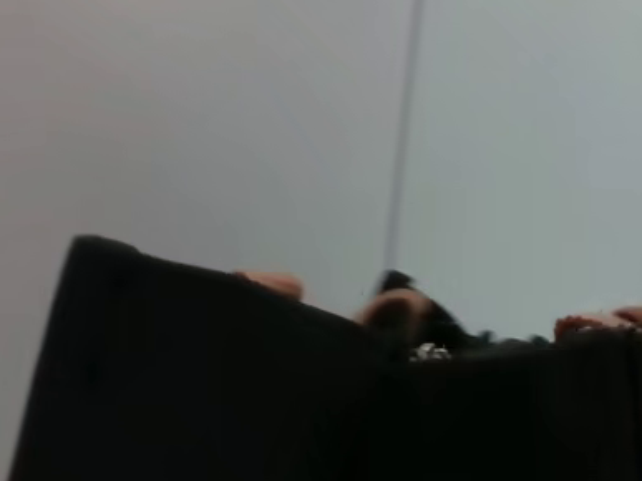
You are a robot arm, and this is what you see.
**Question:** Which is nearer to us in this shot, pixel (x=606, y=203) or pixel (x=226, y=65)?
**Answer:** Pixel (x=226, y=65).

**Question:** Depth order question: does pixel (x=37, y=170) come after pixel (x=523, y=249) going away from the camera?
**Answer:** no

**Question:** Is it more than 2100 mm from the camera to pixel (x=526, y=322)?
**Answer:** no

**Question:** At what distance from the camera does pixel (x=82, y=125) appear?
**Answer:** About 559 mm from the camera.

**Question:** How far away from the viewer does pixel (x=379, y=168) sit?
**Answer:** 704 mm from the camera.

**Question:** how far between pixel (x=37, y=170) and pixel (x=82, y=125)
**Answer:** The distance is about 35 mm.

